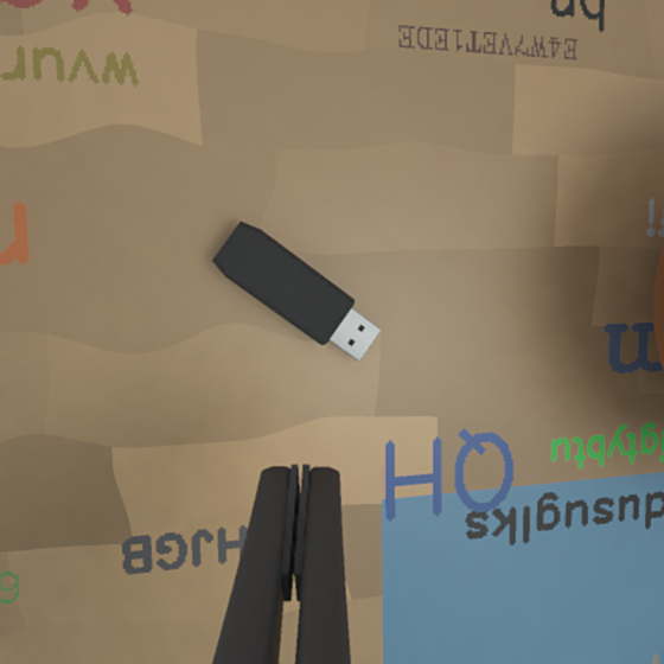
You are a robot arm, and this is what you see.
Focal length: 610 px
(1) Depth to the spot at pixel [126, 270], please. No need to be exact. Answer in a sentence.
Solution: Its depth is about 0.18 m.
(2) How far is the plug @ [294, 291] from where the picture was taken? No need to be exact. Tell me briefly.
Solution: Close to 0.18 m.
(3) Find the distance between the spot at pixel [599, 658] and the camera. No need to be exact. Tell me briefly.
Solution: About 0.22 m.
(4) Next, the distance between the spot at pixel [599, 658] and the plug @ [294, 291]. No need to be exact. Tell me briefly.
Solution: Straight line: 0.18 m.
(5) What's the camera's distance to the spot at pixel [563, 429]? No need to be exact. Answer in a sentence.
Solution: The camera is 0.21 m from the spot at pixel [563, 429].
